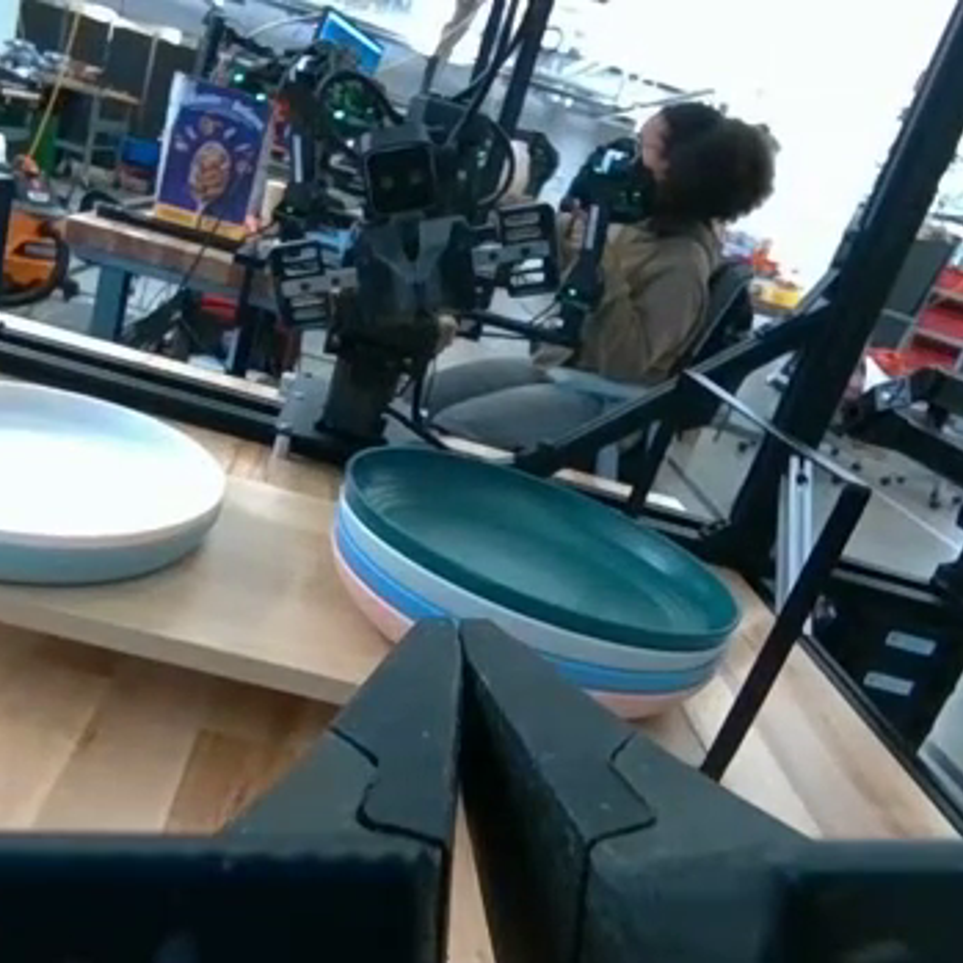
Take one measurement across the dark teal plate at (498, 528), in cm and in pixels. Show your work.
True size ≈ 18.8 cm
Edges: (344, 475), (737, 623)
Size in pixels = sqrt((737 - 344)^2 + (623 - 475)^2) = 420 px
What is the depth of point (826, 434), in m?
0.749
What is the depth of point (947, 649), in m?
0.793
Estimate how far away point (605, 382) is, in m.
2.118
